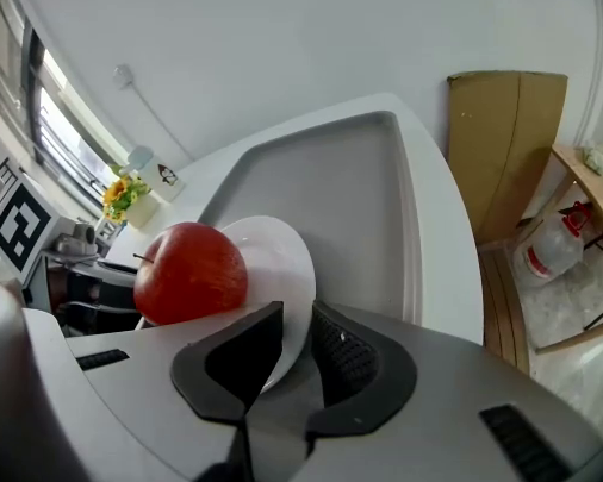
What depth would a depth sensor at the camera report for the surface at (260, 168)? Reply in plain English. About 267 millimetres.
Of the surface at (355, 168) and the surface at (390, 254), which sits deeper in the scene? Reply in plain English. The surface at (355, 168) is farther.
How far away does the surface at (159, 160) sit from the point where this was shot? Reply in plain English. Looks like 396 millimetres.
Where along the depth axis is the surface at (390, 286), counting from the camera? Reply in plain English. Estimated at 110 millimetres.
